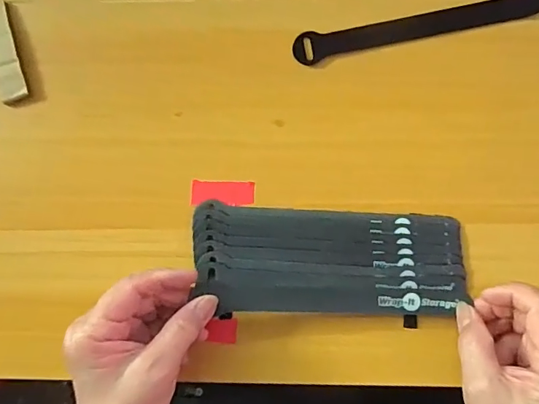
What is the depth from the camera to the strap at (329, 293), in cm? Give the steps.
Edge pixels: (193, 291), (467, 293)
True size across the line of sight ~ 20.2 cm
Apparent size = sqrt((467 - 193)**2 + (293 - 291)**2) = 274 px
Focal length ~ 460 px
Depth = focal length * true size / apparent size = 460 * 20.2 / 274 = 33.9 cm
